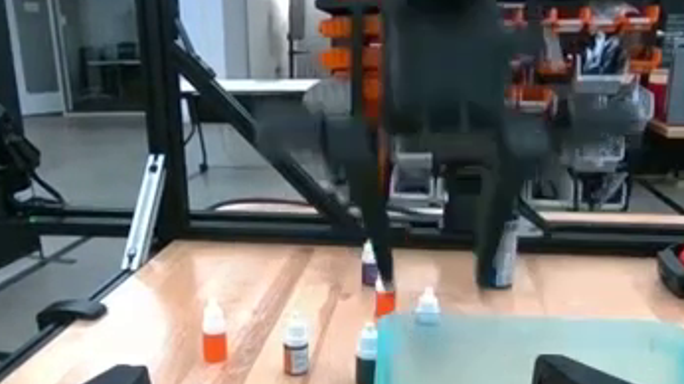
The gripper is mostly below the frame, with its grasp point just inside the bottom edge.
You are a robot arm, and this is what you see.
Query: For alignment with the small orange bottle seen at (214, 317), what lateral step should the arm take?
(A) 6.4 centimeters to the left
(B) 6.4 centimeters to the right
Result: A
Query: How far ahead of the fingertips, along the approach axis, is the small orange bottle seen at (214, 317)?
(A) 72.5 centimeters
(B) 35.8 centimeters
(C) 146.9 centimeters
Result: B
